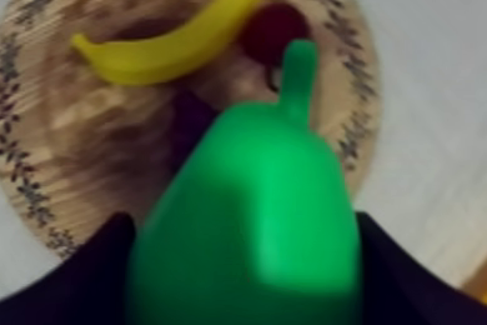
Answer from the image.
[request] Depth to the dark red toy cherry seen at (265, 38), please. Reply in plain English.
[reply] About 33.5 cm.
